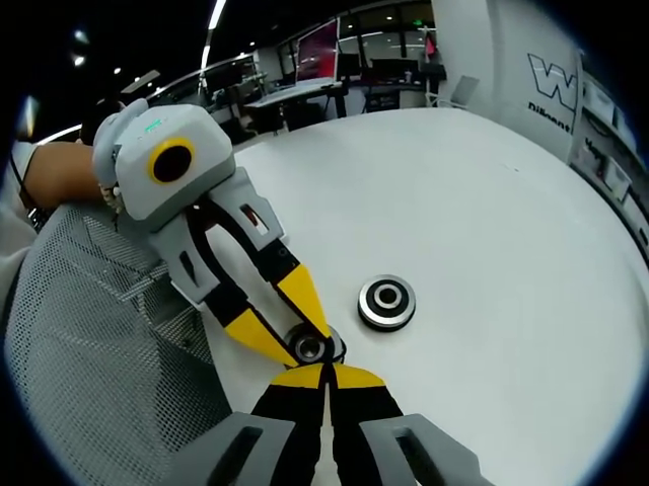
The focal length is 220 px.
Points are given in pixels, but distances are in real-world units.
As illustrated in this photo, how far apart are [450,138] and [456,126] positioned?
18.6 cm

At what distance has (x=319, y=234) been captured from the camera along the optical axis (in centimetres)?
22.6

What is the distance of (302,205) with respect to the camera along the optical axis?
26.4cm

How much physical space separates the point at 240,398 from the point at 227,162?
160 millimetres

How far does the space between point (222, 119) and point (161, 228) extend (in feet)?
12.712

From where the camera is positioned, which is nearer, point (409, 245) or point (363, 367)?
point (363, 367)

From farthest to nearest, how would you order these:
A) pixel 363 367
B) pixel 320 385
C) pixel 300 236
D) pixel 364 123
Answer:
1. pixel 364 123
2. pixel 300 236
3. pixel 363 367
4. pixel 320 385

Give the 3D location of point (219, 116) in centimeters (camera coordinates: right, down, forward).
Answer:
(-180.1, -237.6, 267.5)

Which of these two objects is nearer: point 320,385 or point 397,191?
point 320,385

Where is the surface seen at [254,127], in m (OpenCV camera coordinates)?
(-1.270, -2.287, 3.055)

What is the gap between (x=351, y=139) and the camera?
0.411m

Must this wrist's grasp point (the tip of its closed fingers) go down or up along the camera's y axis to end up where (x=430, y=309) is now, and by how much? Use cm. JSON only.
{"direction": "up", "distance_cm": 2.1}

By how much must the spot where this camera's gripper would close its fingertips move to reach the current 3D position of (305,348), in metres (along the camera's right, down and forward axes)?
(-0.018, -0.003, 0.006)

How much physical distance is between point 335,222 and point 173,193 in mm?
171

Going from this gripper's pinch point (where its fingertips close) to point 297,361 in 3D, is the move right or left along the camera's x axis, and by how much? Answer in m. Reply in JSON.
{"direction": "left", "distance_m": 0.023}

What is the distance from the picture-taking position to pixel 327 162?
1.111ft

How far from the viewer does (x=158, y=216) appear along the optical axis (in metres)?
0.092

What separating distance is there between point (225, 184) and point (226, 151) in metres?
0.031

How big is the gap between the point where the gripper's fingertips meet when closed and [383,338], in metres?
0.043

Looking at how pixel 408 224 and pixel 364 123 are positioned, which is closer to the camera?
pixel 408 224

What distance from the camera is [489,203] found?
23.3cm

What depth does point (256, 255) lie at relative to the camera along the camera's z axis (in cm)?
12.9

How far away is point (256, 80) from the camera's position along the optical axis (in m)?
2.795

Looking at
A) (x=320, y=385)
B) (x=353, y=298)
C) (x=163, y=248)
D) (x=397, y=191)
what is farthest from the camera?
(x=397, y=191)

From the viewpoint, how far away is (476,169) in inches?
11.67

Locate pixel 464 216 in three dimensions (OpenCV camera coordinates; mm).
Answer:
(167, -52, 220)

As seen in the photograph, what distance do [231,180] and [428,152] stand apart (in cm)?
37.1
